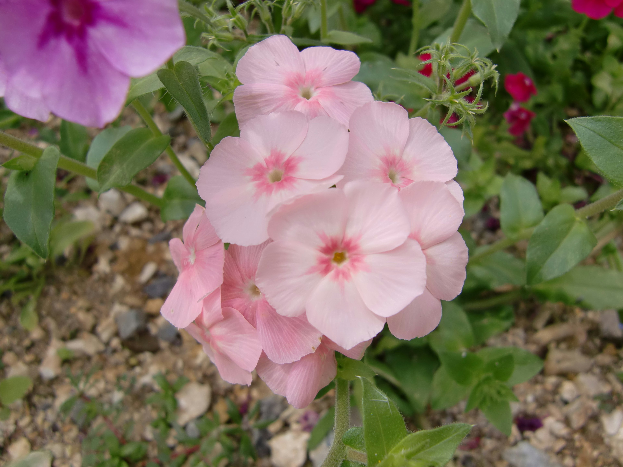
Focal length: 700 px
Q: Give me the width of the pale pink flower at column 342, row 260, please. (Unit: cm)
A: 2.4 cm
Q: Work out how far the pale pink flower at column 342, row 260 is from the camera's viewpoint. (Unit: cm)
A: 10.7 cm
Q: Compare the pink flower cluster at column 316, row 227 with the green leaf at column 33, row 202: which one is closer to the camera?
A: the pink flower cluster
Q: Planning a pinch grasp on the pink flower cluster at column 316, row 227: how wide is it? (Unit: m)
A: 0.043 m
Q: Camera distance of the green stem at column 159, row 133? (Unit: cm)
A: 14.0 cm
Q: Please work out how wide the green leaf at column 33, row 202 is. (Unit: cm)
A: 0.9 cm
